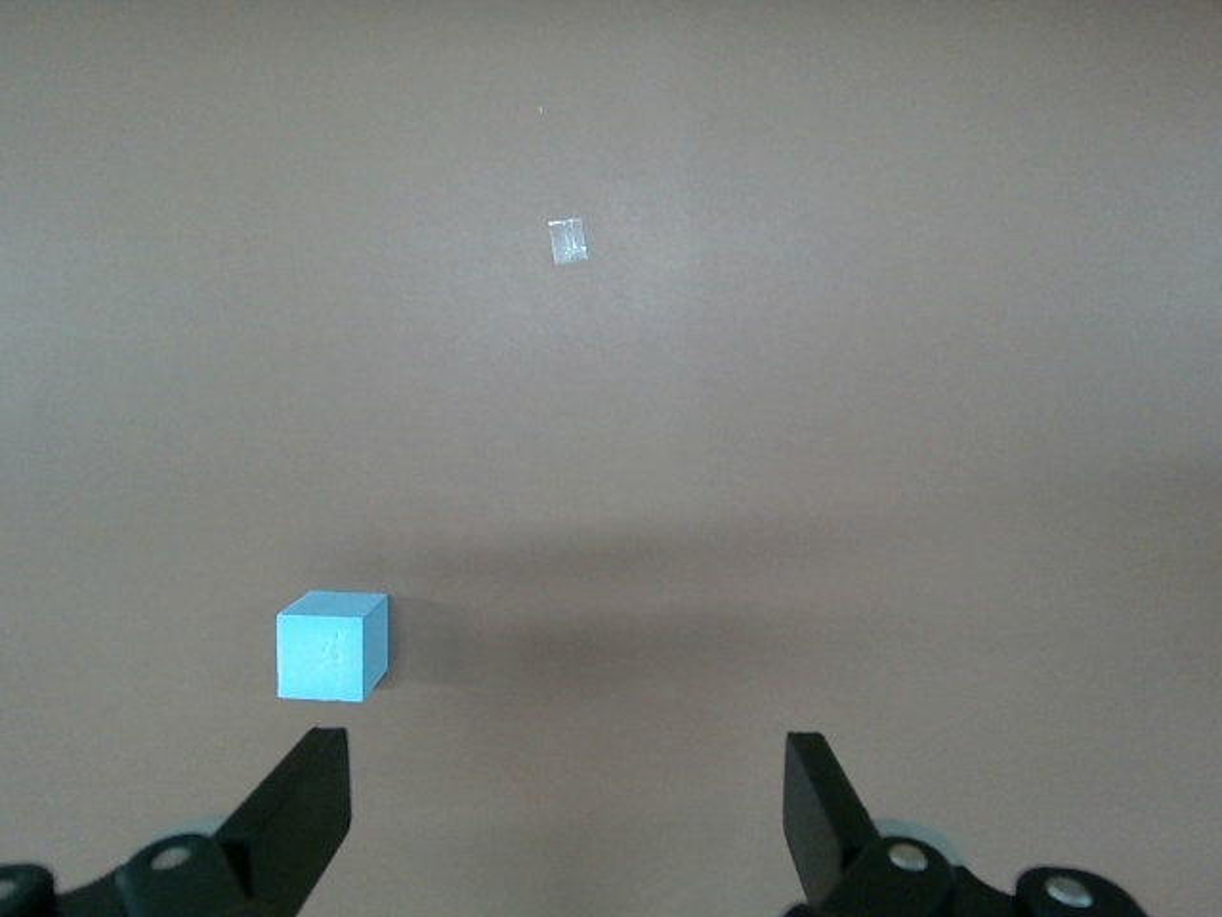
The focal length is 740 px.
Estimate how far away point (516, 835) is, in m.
0.593
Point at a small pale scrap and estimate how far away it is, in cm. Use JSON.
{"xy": [566, 230], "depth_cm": 52.3}
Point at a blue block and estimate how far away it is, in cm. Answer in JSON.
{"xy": [333, 635], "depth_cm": 50.8}
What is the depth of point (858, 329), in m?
0.534
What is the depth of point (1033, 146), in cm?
51.4
